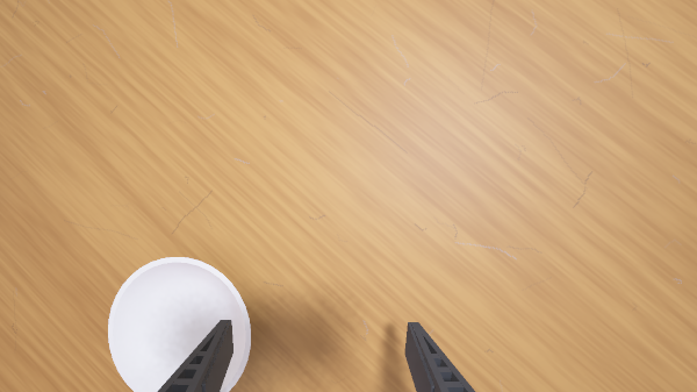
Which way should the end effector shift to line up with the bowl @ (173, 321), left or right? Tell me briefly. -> Left, judging by the image.
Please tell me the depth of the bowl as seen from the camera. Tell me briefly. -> Close to 212 mm.
